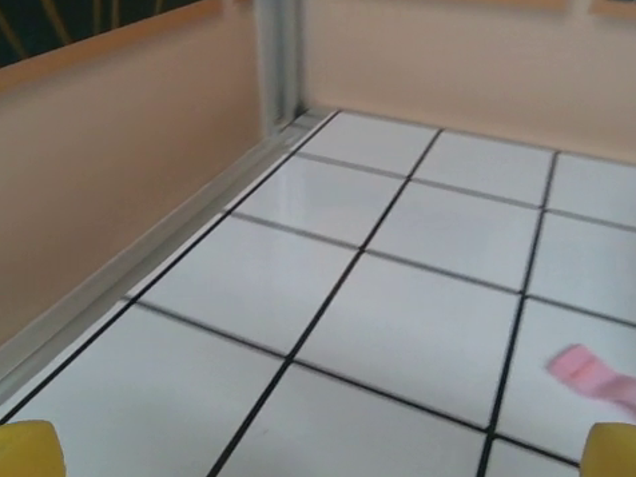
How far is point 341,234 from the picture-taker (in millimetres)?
350

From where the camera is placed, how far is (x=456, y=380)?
25.2 cm

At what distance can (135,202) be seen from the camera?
0.386 metres

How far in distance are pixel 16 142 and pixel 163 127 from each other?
12.4 centimetres

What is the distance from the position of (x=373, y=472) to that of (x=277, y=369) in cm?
6.9

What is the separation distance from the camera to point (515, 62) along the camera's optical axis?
18.05 inches

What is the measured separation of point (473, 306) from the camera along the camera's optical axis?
11.60 inches

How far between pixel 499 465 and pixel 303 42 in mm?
435

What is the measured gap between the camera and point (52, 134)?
0.317 m

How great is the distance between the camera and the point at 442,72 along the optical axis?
48.9 cm

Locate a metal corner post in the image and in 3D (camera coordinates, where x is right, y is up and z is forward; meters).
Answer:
(278, 26), at (-0.037, 0.201, 0.505)

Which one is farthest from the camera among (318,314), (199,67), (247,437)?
(199,67)

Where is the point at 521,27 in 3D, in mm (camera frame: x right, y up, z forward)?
(170, 176, 445)

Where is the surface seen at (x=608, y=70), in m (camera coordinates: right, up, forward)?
(0.235, 0.136, 0.431)

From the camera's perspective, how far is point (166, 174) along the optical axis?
0.414 metres

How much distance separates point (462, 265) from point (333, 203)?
0.344ft

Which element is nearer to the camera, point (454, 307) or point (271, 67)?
point (454, 307)

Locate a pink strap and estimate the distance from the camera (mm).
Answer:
(617, 388), 245 mm

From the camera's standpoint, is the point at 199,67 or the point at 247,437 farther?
the point at 199,67
